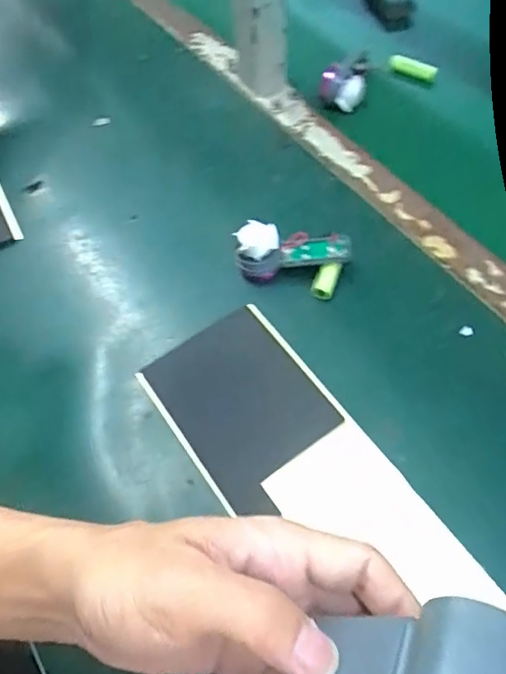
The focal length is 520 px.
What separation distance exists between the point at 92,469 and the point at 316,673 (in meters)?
0.234

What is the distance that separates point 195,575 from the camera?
185 mm

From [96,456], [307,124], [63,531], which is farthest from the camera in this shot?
[307,124]

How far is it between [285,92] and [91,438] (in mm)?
402

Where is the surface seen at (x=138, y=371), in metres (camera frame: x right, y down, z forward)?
(-0.088, 0.026, 0.400)

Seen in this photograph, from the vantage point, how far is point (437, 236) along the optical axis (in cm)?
44.8

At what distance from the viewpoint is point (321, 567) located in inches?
8.22

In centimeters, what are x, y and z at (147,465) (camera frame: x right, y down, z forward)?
(-7.5, 9.1, 36.8)

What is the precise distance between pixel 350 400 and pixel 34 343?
0.259 m

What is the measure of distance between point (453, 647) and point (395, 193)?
0.395 metres

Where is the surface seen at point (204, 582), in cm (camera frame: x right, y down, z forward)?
(-1.7, 8.6, 18.2)

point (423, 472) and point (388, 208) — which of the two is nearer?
point (423, 472)

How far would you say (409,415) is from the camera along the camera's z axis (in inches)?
14.53

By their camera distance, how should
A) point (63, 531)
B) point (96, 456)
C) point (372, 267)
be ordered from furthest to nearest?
point (372, 267) > point (96, 456) > point (63, 531)

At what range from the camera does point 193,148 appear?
0.550 meters

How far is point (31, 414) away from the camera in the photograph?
0.393 meters

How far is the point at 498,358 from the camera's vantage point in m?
0.388

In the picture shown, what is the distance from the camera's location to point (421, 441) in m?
0.358

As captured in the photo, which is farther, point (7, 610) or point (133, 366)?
point (133, 366)

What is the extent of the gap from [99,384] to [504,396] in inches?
11.77

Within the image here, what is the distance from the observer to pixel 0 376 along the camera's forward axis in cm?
41.2

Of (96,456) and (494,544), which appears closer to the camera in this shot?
(494,544)

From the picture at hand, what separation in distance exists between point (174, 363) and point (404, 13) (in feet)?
1.700
